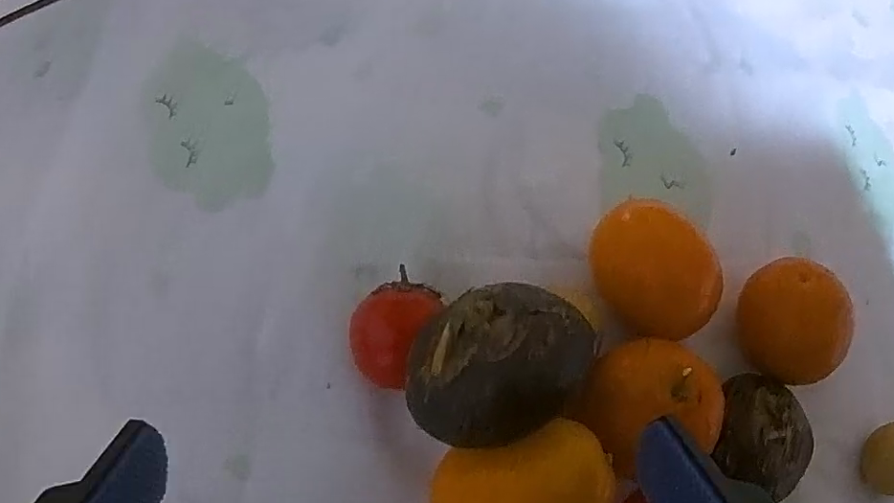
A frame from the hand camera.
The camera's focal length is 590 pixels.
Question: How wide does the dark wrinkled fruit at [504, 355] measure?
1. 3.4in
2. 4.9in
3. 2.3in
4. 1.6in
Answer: 4

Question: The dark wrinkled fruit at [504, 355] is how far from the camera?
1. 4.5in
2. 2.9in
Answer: 1

